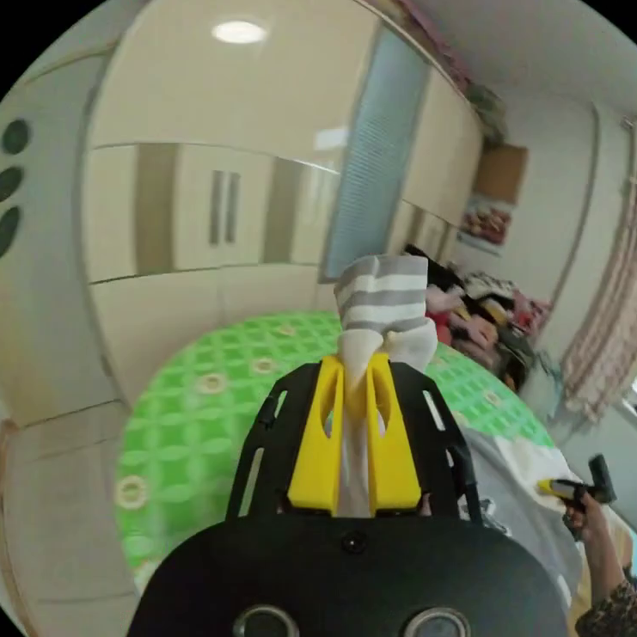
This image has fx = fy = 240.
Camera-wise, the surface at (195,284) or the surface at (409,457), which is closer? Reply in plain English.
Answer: The closer one is the surface at (409,457).
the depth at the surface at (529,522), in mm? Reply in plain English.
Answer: I'd estimate 249 mm.
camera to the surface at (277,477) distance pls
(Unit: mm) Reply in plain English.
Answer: Maybe 62 mm.
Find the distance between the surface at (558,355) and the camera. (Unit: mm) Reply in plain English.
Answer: The camera is 1407 mm from the surface at (558,355).
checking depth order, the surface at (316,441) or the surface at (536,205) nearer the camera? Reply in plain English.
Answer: The surface at (316,441) is closer.
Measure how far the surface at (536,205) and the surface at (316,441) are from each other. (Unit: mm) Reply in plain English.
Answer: I get 2641 mm.
